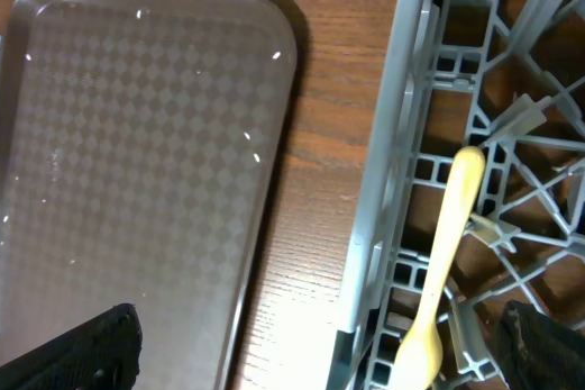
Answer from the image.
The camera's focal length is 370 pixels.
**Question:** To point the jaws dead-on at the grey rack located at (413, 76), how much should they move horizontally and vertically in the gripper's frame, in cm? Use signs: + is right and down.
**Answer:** [+4.5, -5.4]

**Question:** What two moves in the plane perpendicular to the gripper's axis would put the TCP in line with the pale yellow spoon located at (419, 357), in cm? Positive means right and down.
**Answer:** [+6.2, +9.8]

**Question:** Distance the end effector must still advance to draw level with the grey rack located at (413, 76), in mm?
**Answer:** 99

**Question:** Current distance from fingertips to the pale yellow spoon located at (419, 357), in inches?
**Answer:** 5.6

